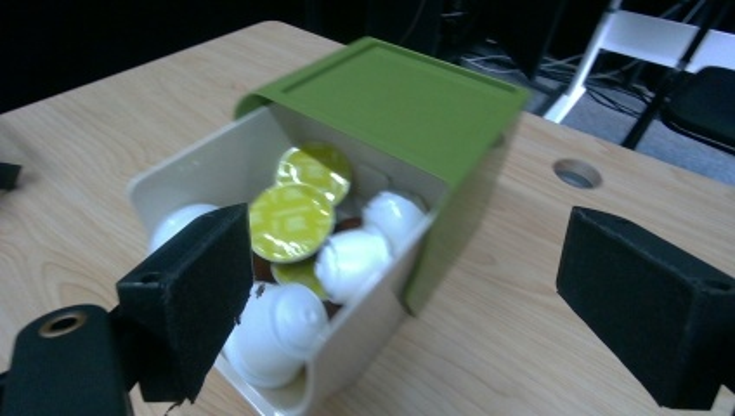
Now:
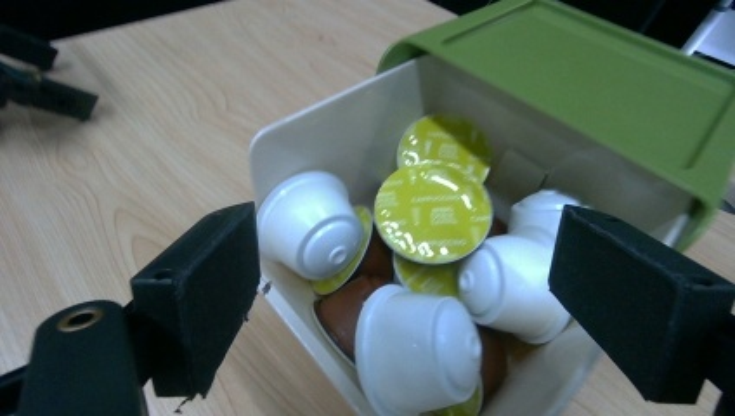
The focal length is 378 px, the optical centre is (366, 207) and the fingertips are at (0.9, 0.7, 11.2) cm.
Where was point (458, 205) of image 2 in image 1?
[306, 214]
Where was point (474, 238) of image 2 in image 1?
[318, 237]
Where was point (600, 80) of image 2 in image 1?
[409, 102]
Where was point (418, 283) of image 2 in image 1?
[292, 280]
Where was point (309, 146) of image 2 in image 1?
[190, 184]
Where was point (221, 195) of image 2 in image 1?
[140, 236]
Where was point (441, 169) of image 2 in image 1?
[297, 188]
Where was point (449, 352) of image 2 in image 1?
[286, 323]
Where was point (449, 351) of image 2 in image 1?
[286, 322]
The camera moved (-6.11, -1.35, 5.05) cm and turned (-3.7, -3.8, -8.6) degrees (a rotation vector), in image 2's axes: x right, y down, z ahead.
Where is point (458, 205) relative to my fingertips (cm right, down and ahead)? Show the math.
Same point in image 1: (306, 214)
Lens distortion: small
Without the rotation = (306, 214) rotated by (3.7, 3.8, 8.6) degrees = (333, 183)
Disparity in x = 333 - 458 = -125 px
Pixels from centre = 333 - 366 = -33 px
Depth = (focal length * move right - pixels from centre * move ahead) / disparity = (378 * (-6.11) - (-33) * 5.05) / (-125) = (-2309.58 - (-166.65)) / (-125) = -2142.93 / (-125) = 17.1 cm
Right of the camera = (x - centre x) * depth / focal length = (458 - 366) * 17.1 / 378 = 4.2 cm
Down from the camera = (y - centre y) * depth / focal length = (205 - 207) * 17.1 / 378 = -0.1 cm
From the fingertips = (right, down, depth) - fingertips = (4.2, -0.1, 17.1) - (0.9, 0.7, 11.2) = (3.3, -0.8, 5.9) cm
Between the fingers? no
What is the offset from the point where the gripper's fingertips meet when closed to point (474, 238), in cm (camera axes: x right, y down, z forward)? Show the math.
Same point in image 1: (318, 237)
Lens distortion: small
Without the rotation = (318, 237) rotated by (3.7, 3.8, 8.6) degrees = (341, 207)
Disparity in x = 341 - 474 = -133 px
Pixels from centre = 341 - 366 = -25 px
Depth = (focal length * move right - pixels from centre * move ahead) / disparity = (378 * (-6.11) - (-25) * 5.05) / (-133) = (-2309.58 - (-126.25)) / (-133) = -2183.33 / (-133) = 16.4 cm
Right of the camera = (x - centre x) * depth / focal length = (474 - 366) * 16.4 / 378 = 4.7 cm
Down from the camera = (y - centre y) * depth / focal length = (238 - 207) * 16.4 / 378 = 1.3 cm
From the fingertips = (right, down, depth) - fingertips = (4.7, 1.3, 16.4) - (0.9, 0.7, 11.2) = (3.8, 0.6, 5.2) cm
Between the fingers? no
